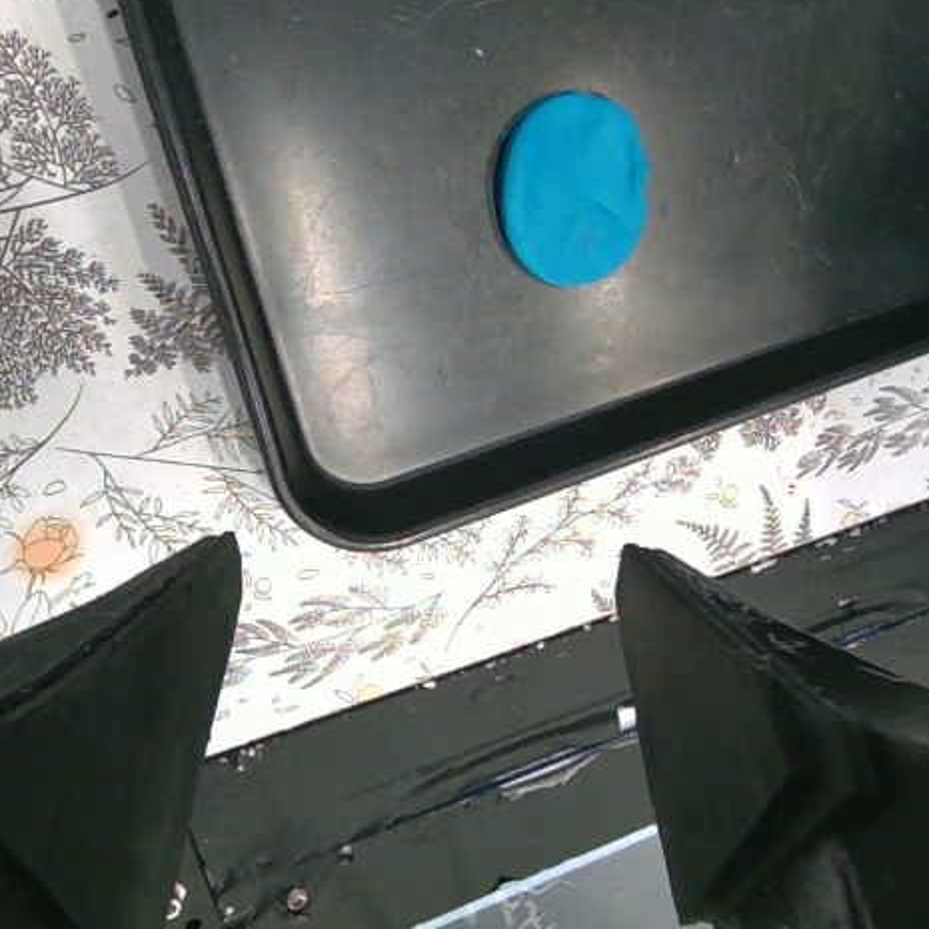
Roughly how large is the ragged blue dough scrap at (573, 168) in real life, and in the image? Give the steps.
Physical size ≈ 6.5 cm
Opposite edges: (573, 92), (573, 286)
Size in the image = 286 - 92 = 194 px
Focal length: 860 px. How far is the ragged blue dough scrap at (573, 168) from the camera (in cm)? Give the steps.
Depth = focal length · physical size / size in the image = 860 · 6.5 / 194 = 28.8 cm
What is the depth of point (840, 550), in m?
0.40
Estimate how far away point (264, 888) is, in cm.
34.9
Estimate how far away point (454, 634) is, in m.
0.35
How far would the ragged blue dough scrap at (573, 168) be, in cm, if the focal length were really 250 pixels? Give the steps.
Depth = focal length · physical size / size in the image = 250 · 6.5 / 194 = 8.4 cm
